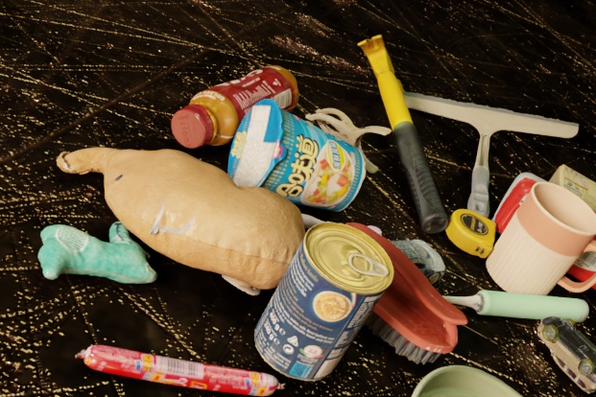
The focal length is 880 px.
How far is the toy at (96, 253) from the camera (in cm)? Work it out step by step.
Edges: (38, 253), (146, 253)
Actual span parallel to the image plane ≈ 8.5 cm
Span in pixels = 146 − 38 = 108 px
Depth = focal length × actual span / span in pixels = 880 × 8.5 / 108 = 69.3 cm
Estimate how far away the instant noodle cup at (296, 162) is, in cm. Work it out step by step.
Edges: (236, 129), (355, 197)
Actual span parallel to the image plane ≈ 13.5 cm
Span in pixels = √((355 − 236)² + (197 − 129)²) = 137 px
Depth = focal length × actual span / span in pixels = 880 × 13.5 / 137 = 86.7 cm
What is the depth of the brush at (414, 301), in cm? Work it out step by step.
Edges: (347, 224), (457, 334)
Actual span parallel to the image plane ≈ 14.1 cm
Span in pixels = √((457 − 347)² + (334 − 224)²) = 156 px
Depth = focal length × actual span / span in pixels = 880 × 14.1 / 156 = 79.5 cm
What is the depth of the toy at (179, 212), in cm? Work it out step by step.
Edges: (60, 153), (292, 256)
Actual span parallel to the image plane ≈ 21.5 cm
Span in pixels = √((292 − 60)² + (256 − 153)²) = 254 px
Depth = focal length × actual span / span in pixels = 880 × 21.5 / 254 = 74.5 cm
